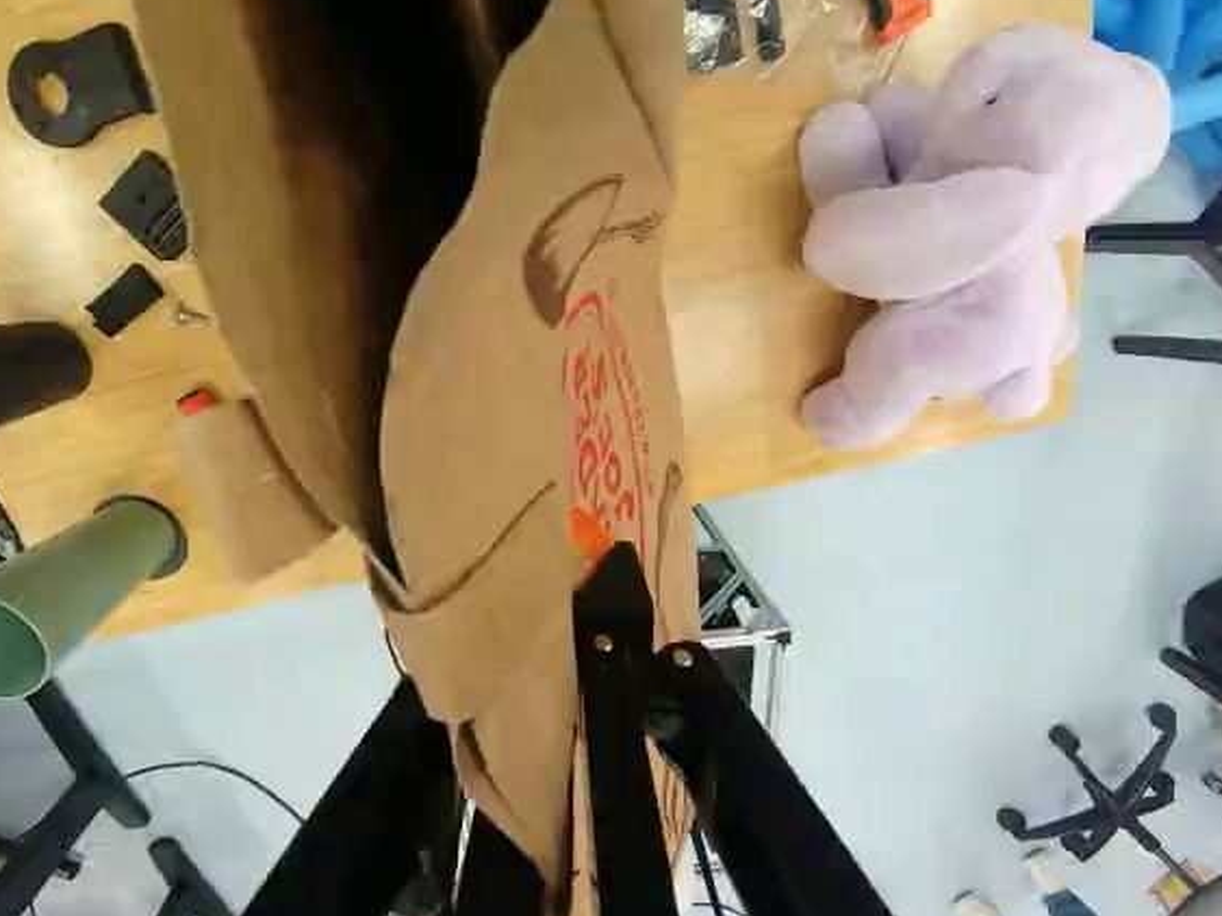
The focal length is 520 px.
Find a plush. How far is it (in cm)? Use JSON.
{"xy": [958, 222], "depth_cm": 30.4}
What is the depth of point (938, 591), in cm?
144.1
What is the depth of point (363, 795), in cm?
9.4
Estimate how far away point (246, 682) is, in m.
1.422
